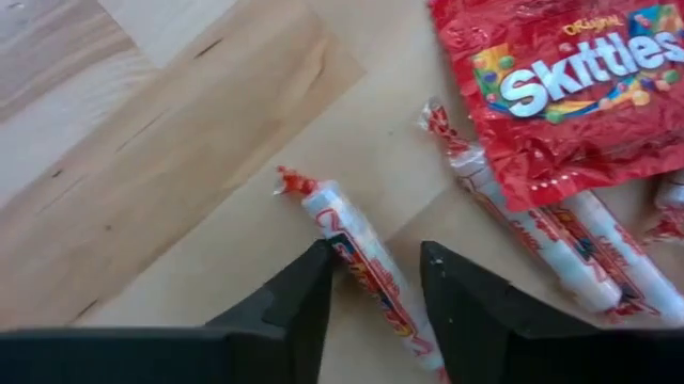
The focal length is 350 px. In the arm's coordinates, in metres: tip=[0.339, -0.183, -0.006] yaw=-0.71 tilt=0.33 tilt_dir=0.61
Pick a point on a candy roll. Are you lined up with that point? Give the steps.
Candy roll: pixel (363, 271)
Going straight down, the gripper lands at: (377, 255)
Offset right in the picture ≈ -0.006 m
Offset up in the picture ≈ -0.002 m
Picture right, in the arm's axes = (cos(yaw), sin(yaw)) = (cos(-0.71), sin(-0.71)) = (0.758, -0.652)
Picture up, in the arm's axes = (-sin(yaw), cos(yaw)) = (0.652, 0.758)
Move = offset right * picture right + offset up * picture up = -0.006 * (0.758, -0.652) + (-0.002) * (0.652, 0.758) = (-0.006, 0.002) m
New position = tip + move = (0.339, -0.183) + (-0.006, 0.002) = (0.333, -0.181) m
Distance to move = sqrt((-0.006)^2 + 0.002^2) = 0.006 m
Lined up (within 0.02 m)? 0.006 < 0.02, so yes
